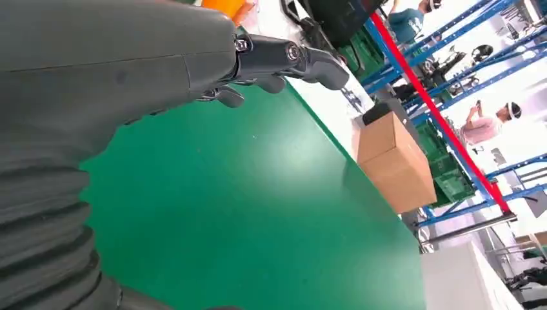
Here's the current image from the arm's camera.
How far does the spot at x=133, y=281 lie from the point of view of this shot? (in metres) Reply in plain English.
The distance from the camera to the spot at x=133, y=281 is 0.246 m.

